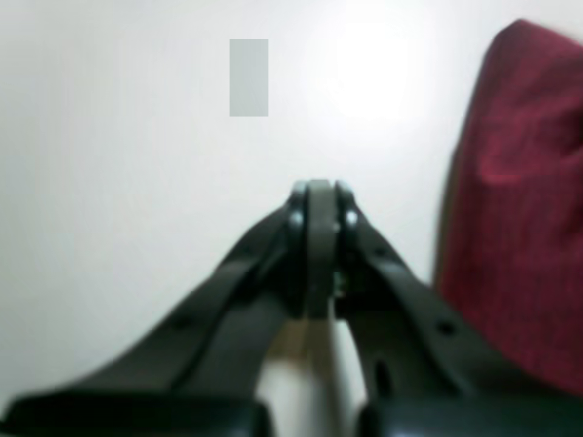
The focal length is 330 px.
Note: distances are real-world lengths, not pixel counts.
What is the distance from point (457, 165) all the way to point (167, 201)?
0.114 meters

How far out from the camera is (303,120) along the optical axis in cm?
13.1

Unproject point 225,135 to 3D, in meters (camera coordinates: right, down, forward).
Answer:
(-0.026, -0.033, 0.134)

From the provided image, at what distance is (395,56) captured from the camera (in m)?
0.129

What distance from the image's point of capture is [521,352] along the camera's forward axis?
0.360 ft

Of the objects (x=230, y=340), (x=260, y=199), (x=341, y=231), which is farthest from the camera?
(x=260, y=199)

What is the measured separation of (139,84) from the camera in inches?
5.49

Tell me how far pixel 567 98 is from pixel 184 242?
6.11 inches

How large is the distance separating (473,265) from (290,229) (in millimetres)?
70

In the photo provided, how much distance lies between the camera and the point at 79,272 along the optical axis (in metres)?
0.135

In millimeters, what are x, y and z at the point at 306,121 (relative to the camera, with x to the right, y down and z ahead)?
(6, -38, 131)

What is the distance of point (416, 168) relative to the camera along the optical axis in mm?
124

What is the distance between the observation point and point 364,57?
0.130 m

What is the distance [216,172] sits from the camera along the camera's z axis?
132 mm

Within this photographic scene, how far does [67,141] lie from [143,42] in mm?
51

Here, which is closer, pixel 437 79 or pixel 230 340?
pixel 230 340

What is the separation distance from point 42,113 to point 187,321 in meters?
0.131

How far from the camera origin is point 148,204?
0.134 m

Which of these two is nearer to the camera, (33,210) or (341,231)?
(341,231)

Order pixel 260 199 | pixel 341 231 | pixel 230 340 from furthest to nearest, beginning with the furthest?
pixel 260 199
pixel 341 231
pixel 230 340

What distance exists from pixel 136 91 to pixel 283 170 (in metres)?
0.069

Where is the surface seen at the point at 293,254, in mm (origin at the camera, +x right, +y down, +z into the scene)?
(1, 10, 96)

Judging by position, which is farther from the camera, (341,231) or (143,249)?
(143,249)
